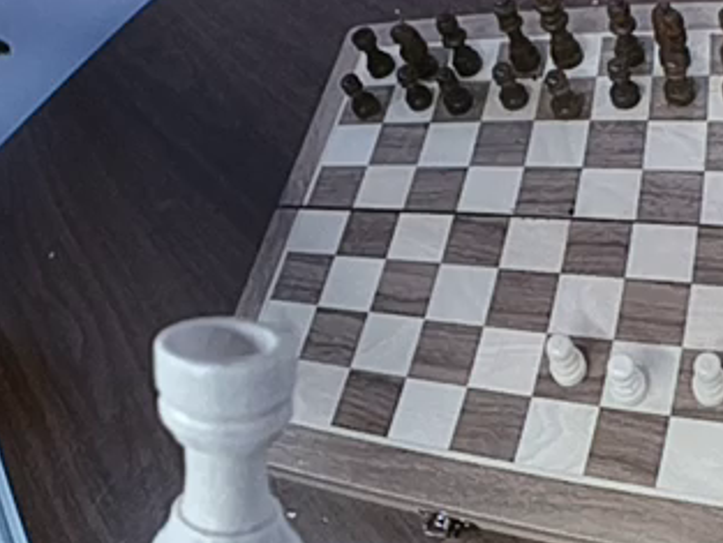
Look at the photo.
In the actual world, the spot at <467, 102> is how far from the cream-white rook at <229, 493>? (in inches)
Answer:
roughly 14.7 inches
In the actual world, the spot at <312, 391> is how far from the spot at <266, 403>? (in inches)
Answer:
roughly 12.3 inches
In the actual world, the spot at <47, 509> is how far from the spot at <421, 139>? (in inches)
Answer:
roughly 12.4 inches
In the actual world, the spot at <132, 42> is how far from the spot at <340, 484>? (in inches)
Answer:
roughly 19.3 inches
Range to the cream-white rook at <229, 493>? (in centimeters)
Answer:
roughly 7.4 centimeters
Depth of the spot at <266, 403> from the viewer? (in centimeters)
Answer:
roughly 7.2 centimeters
